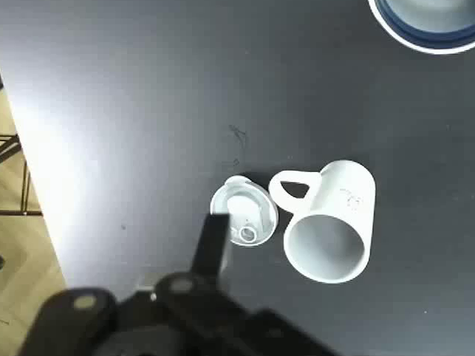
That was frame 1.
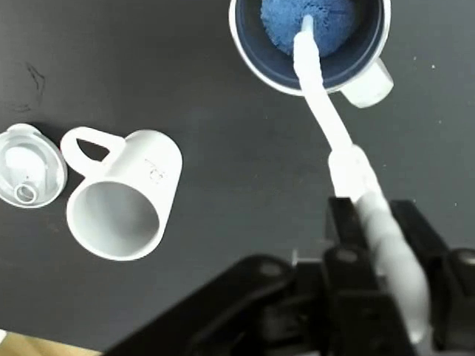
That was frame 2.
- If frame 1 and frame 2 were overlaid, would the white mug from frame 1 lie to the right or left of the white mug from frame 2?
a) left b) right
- b
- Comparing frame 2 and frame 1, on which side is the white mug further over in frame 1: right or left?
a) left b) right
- b
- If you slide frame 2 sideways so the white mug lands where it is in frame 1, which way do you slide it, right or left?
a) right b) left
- a
